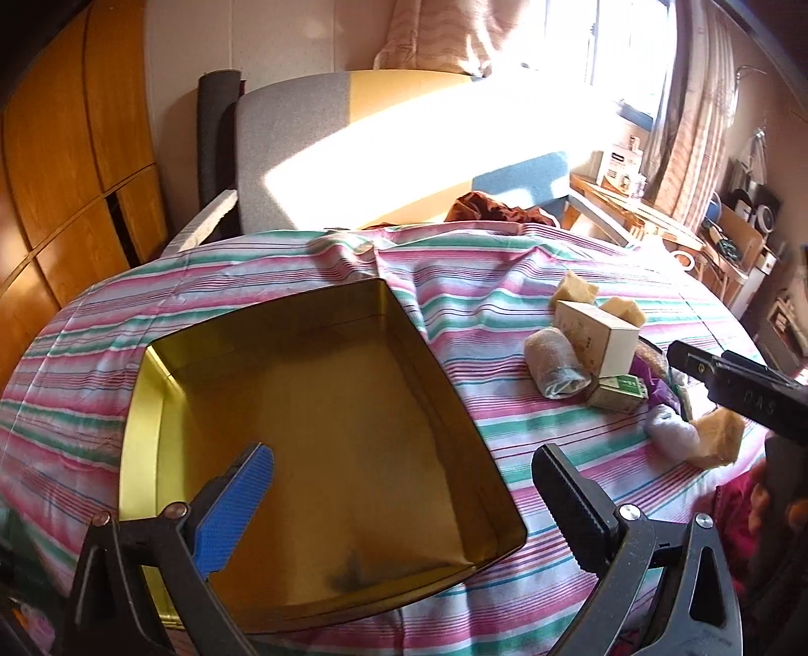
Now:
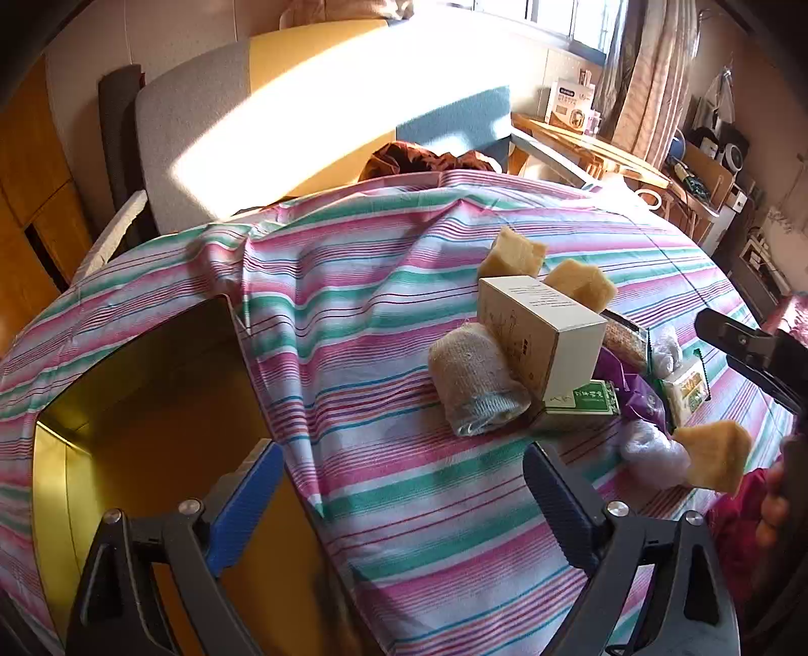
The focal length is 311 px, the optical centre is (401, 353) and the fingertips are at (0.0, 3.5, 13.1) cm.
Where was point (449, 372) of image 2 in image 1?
[542, 351]
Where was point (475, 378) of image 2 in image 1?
[559, 356]
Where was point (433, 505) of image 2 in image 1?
[528, 440]
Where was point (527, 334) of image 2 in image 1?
[590, 334]
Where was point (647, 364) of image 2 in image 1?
[667, 376]
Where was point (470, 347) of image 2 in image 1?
[555, 338]
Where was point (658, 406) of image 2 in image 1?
[675, 400]
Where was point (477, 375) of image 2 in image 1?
[559, 354]
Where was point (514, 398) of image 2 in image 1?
[581, 374]
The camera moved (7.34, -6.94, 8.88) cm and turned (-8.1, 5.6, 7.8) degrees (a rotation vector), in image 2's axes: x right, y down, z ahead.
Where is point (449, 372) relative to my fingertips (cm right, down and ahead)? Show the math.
Match in image 1: (542, 351)
Lens distortion: small
With the camera's turn undone = (542, 351) rotated by (8.1, -5.6, -7.8) degrees = (504, 291)
Disparity in y = 291 - 372 = -81 px
Pixels from centre = 291 - 353 = -62 px
Depth = (focal length · move down - pixels from centre · move ahead) / disparity = (311 · (-6.94) - (-62) · 8.88) / (-81) = (-2158.34 - (-550.56)) / (-81) = -1607.78 / (-81) = 19.8 cm
Right of the camera = (x - centre x) · depth / focal length = (449 - 401) · 19.8 / 311 = 3.1 cm
Down from the camera = (y - centre y) · depth / focal length = (372 - 353) · 19.8 / 311 = 1.2 cm
Offset = (right, down, depth) - fingertips = (3.1, 1.2, 19.8) - (0.0, 3.5, 13.1) = (3.1, -2.3, 6.7) cm
If I closed now, would that point be between the fingertips? no
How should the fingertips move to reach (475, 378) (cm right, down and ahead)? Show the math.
Match in image 1: (559, 356)
Lens distortion: small
With the camera's turn undone = (559, 356) rotated by (8.1, -5.6, -7.8) degrees = (520, 294)
Disparity in y = 294 - 378 = -84 px
Pixels from centre = 294 - 353 = -59 px
Depth = (focal length · move down - pixels from centre · move ahead) / disparity = (311 · (-6.94) - (-59) · 8.88) / (-84) = (-2158.34 - (-523.92)) / (-84) = -1634.42 / (-84) = 19.5 cm
Right of the camera = (x - centre x) · depth / focal length = (475 - 401) · 19.5 / 311 = 4.6 cm
Down from the camera = (y - centre y) · depth / focal length = (378 - 353) · 19.5 / 311 = 1.6 cm
Offset = (right, down, depth) - fingertips = (4.6, 1.6, 19.5) - (0.0, 3.5, 13.1) = (4.6, -1.9, 6.4) cm
If I closed now, would that point be between the fingertips? no
